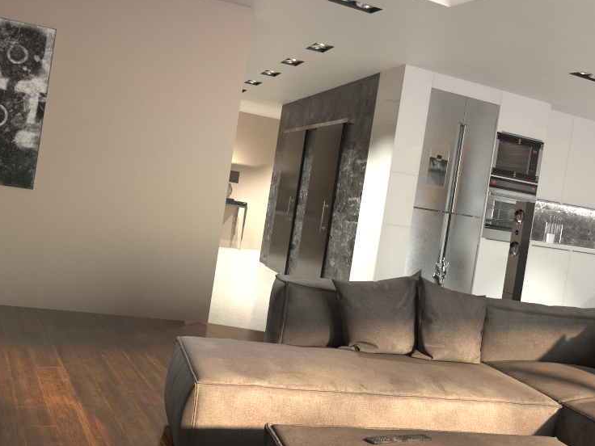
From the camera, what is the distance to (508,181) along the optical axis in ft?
24.2

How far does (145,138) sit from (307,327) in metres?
2.64

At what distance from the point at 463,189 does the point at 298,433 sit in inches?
212

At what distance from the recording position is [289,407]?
2641 millimetres

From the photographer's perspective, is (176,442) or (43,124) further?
(43,124)

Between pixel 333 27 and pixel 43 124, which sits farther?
pixel 333 27

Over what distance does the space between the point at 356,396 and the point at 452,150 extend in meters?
4.71

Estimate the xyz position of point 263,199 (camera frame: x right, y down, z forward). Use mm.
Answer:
(-639, -435, 13431)

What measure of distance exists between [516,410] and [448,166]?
4.38 m

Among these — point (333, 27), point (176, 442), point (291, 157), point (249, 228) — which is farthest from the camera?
point (249, 228)

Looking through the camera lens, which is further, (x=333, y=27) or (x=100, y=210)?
(x=333, y=27)

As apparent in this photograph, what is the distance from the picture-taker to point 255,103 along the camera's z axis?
11.5 m

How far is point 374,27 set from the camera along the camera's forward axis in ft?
18.2

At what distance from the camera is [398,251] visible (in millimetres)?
6874

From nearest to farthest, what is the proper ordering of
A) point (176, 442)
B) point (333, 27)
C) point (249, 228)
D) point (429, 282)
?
point (176, 442) < point (429, 282) < point (333, 27) < point (249, 228)

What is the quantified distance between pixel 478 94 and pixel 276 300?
4456mm

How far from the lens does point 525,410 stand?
2.91 meters

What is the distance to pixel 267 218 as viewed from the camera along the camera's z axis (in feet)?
36.7

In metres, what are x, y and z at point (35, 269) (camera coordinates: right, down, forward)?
(-1.90, 0.34, 5.32)

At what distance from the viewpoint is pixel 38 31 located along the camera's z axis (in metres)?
5.17

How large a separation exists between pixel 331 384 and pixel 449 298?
0.92m

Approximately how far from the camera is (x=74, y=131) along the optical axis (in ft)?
17.4

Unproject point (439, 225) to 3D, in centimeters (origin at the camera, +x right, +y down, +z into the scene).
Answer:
(142, 3, 704)
